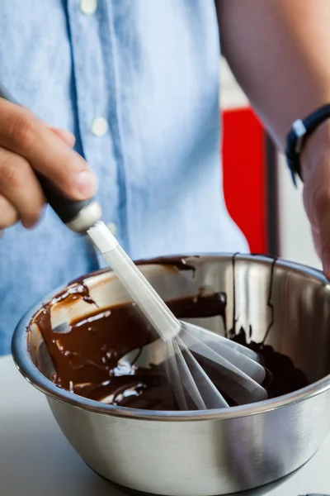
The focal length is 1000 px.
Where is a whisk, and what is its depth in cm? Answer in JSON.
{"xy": [185, 342], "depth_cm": 70.7}
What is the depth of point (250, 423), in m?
0.57
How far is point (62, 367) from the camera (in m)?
0.71
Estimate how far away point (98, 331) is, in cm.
74.4
